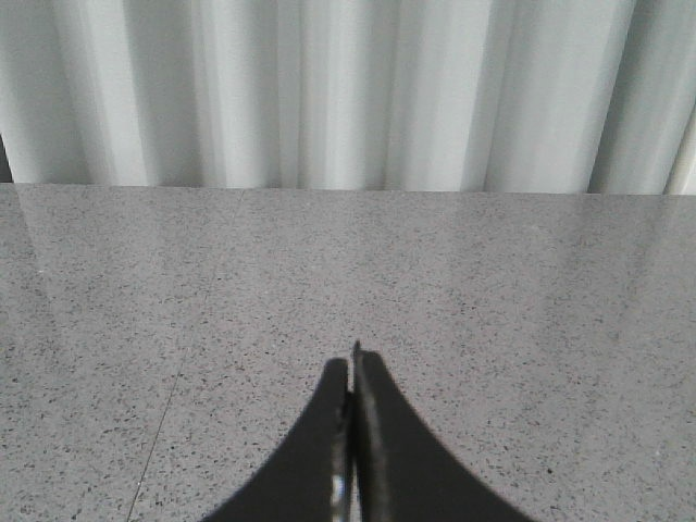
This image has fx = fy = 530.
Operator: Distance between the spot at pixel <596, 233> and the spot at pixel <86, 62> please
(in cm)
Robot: about 60.2 centimetres
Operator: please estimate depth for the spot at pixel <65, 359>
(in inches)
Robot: about 15.4 inches
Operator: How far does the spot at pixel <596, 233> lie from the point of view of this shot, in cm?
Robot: about 60.6 centimetres
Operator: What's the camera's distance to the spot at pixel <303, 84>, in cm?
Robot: about 64.0 centimetres
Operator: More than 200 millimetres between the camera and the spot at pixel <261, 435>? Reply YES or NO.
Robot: YES
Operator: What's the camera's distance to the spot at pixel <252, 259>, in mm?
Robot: about 525 millimetres
